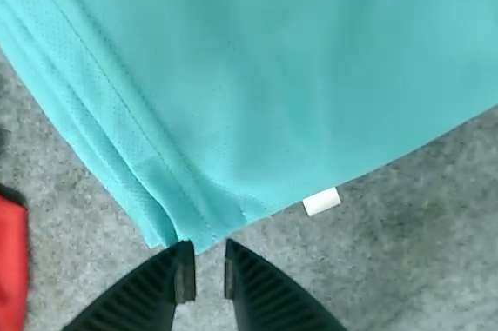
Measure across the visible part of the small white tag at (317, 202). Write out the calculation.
Real span ≈ 1.4 cm
Edge pixels: (304, 208), (338, 194)
Apparent span = √((338 - 304)² + (208 - 194)²) = 37 px
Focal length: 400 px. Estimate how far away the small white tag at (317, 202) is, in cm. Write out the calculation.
Depth = focal length · real span / apparent span = 400 · 1.4 / 37 = 15.1 cm
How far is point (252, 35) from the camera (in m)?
0.130
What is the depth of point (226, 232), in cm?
15.8
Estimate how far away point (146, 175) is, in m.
0.144
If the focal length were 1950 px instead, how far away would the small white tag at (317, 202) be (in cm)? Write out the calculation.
Depth = focal length · real span / apparent span = 1950 · 1.4 / 37 = 73.8 cm
